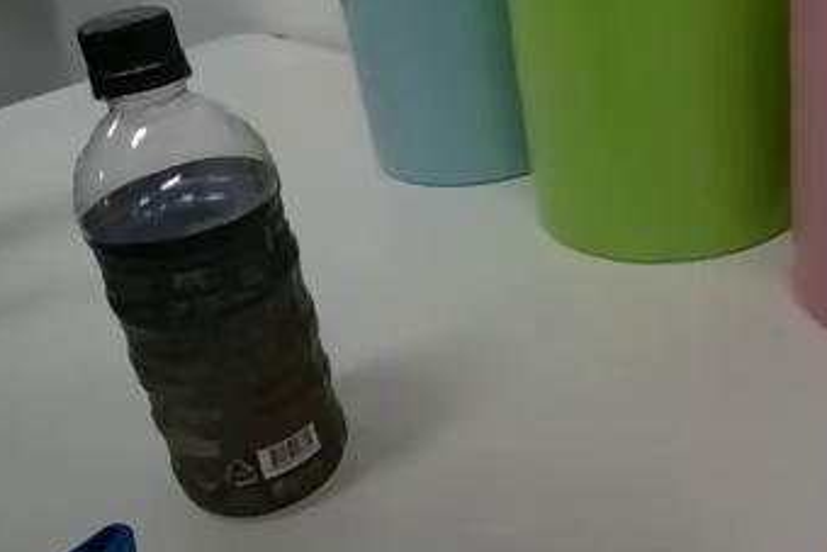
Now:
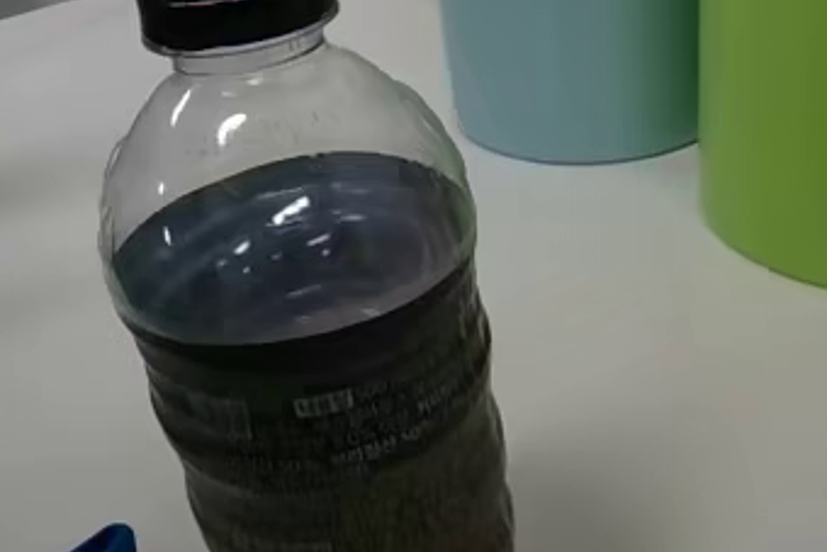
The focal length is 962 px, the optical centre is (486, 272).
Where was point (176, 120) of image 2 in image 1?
[110, 135]
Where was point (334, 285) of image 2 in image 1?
[190, 213]
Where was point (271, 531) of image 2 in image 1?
[169, 358]
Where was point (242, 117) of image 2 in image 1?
[144, 131]
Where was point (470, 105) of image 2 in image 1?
[380, 145]
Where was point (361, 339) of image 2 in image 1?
[206, 241]
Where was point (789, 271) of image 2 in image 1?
[584, 249]
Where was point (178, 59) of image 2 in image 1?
[111, 103]
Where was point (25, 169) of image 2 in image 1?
[51, 207]
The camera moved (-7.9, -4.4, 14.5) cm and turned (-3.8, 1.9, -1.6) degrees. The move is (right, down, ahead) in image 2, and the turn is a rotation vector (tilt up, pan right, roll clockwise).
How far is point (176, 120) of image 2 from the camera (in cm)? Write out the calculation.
In image 1: (110, 135)
Lens distortion: small
Corrected for the turn = (110, 135) rotated by (3.8, -1.9, 1.6) degrees = (73, 56)
Shift in x = 73 - 176 = -103 px
Pixels from centre = 73 - 486 = -413 px
Depth = (focal length * move right - pixels from centre * move ahead) / shift = (962 * (-7.9) - (-413) * 14.5) / (-103) = (-7599.8 - (-5988.5)) / (-103) = -1611.3 / (-103) = 15.6 cm
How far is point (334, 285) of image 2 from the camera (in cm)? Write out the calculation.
In image 1: (190, 213)
Lens distortion: small
Corrected for the turn = (190, 213) rotated by (3.8, -1.9, 1.6) degrees = (155, 139)
Shift in x = 155 - 334 = -179 px
Pixels from centre = 155 - 486 = -331 px
Depth = (focal length * move right - pixels from centre * move ahead) / shift = (962 * (-7.9) - (-331) * 14.5) / (-179) = (-7599.8 - (-4799.5)) / (-179) = -2800.3 / (-179) = 15.6 cm
